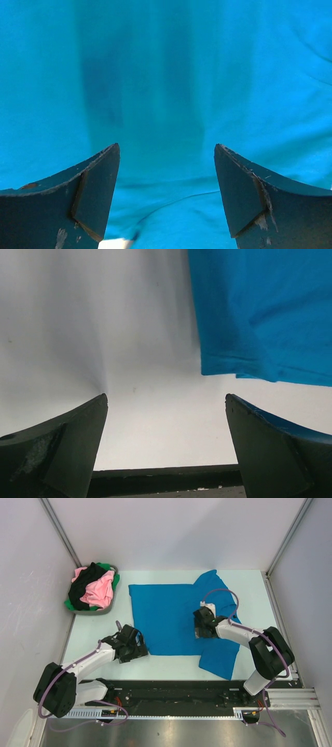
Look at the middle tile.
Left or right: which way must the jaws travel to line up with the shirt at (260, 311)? right
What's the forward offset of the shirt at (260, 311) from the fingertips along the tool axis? 48 mm
